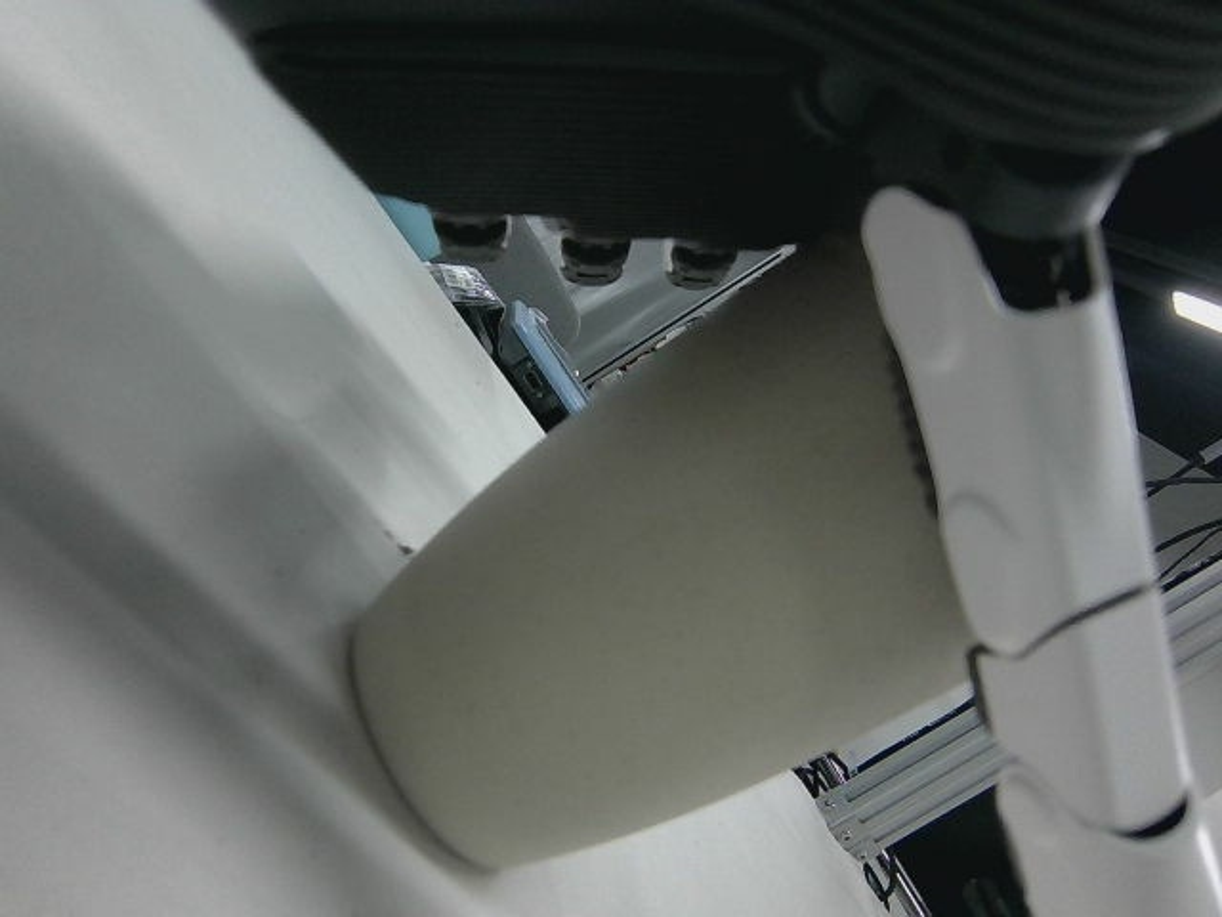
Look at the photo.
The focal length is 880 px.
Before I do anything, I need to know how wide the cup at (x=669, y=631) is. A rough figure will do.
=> 0.06 metres
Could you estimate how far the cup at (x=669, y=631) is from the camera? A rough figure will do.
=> 0.11 metres
